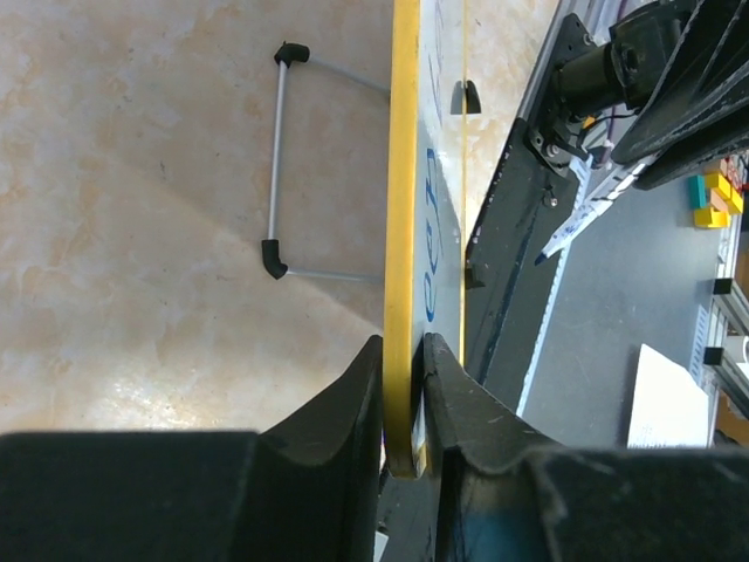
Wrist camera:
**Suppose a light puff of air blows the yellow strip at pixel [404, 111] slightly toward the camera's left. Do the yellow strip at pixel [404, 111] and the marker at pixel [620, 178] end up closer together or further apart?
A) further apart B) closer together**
A) further apart

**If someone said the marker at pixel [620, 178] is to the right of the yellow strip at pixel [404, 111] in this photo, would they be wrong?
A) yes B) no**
B) no

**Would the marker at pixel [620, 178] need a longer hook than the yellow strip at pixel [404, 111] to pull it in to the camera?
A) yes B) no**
A) yes

